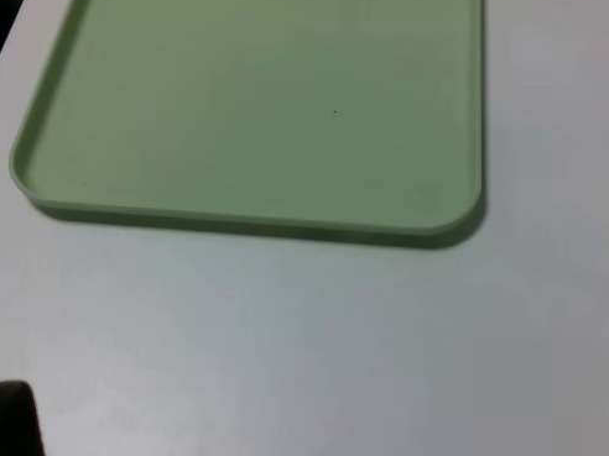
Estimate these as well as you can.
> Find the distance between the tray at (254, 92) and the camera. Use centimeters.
46 cm
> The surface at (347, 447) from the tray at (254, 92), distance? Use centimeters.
22 cm
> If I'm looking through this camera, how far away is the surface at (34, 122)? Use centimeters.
44 cm
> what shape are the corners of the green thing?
they're rounded.
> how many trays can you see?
just one
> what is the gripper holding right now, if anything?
it doesn't look like it's holding anything.
